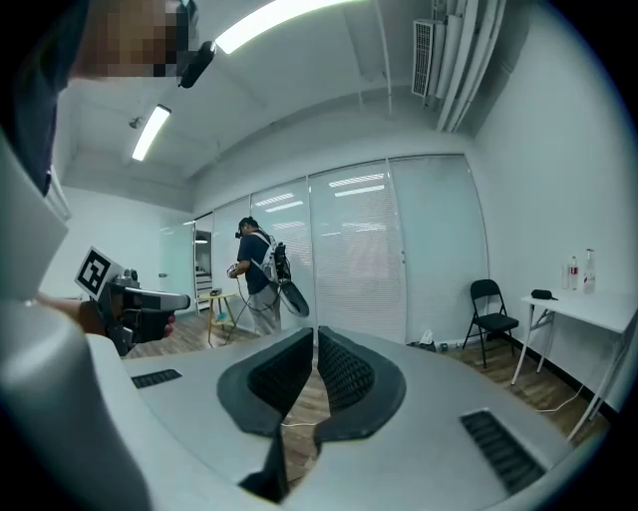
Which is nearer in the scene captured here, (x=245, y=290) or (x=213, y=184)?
(x=245, y=290)

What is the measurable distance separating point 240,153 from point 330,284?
3.095 m

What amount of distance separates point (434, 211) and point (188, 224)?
4.811m

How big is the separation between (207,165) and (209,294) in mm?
3021

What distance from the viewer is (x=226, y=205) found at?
8.673 feet

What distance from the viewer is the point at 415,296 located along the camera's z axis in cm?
152.6

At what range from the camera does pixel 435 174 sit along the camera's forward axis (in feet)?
4.809

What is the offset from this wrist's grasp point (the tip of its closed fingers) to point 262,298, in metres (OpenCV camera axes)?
(-0.572, 0.426, 1.401)

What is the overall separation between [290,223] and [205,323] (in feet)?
8.832

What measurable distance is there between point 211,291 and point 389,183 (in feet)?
9.705

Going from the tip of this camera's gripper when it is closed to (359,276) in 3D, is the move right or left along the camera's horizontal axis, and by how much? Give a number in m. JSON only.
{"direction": "right", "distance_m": 0.512}

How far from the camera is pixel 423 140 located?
149.2 centimetres

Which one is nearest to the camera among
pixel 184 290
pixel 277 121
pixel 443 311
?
pixel 443 311

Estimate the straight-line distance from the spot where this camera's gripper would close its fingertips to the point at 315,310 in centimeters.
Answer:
195.6

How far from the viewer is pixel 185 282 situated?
111.71 inches

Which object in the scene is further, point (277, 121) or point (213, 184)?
point (213, 184)

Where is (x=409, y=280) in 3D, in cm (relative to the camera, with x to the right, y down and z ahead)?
(105.6, 31.3, 156.0)

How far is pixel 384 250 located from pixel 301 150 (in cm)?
193.5

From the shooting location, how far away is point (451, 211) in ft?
4.599

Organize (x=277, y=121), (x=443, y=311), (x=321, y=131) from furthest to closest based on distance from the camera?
(x=277, y=121) → (x=321, y=131) → (x=443, y=311)

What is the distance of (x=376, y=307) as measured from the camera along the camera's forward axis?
5.478 feet

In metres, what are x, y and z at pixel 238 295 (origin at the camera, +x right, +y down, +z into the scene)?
(-1.386, 0.745, 2.429)

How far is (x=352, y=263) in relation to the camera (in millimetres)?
1795

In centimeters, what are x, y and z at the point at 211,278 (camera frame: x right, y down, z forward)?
(-225.1, 53.9, 280.9)

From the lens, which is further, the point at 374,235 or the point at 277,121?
the point at 277,121

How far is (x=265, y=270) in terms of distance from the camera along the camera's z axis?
58.26 inches

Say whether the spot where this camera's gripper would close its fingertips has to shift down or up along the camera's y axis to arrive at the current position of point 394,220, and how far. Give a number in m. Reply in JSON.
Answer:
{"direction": "up", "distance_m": 0.451}
